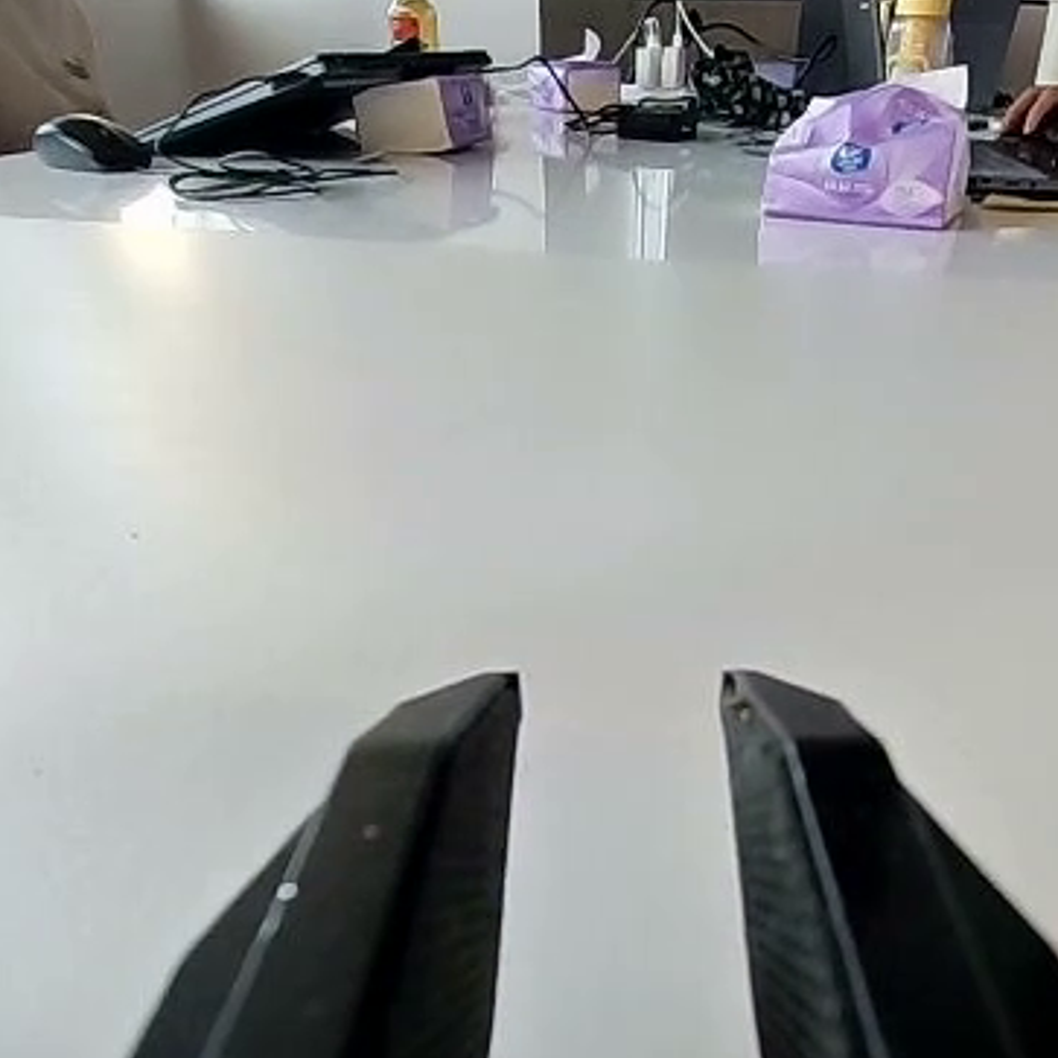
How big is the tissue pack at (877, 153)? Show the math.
Physical span ≈ 12.1 cm
Endpoints: (776, 146), (968, 161)
Apparent span = √((968 − 776)² + (161 − 146)²) = 193 px
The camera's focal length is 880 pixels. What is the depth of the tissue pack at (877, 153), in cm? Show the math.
Depth = focal length × physical span / apparent span = 880 × 12.1 / 193 = 55.2 cm
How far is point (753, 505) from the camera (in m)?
0.248
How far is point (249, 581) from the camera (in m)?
0.212
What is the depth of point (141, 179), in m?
0.659
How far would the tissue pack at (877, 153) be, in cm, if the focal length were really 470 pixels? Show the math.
Depth = focal length × physical span / apparent span = 470 × 12.1 / 193 = 29.5 cm
